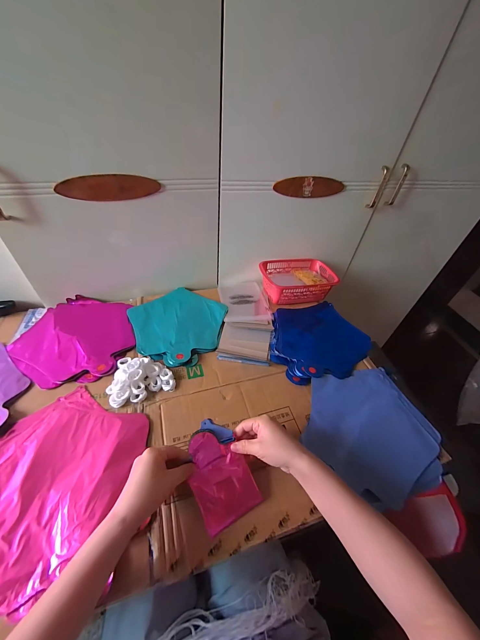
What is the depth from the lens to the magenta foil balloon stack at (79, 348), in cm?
56.0
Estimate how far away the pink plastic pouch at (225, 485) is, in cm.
37.8
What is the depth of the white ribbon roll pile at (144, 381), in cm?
48.9
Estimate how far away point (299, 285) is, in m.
0.696
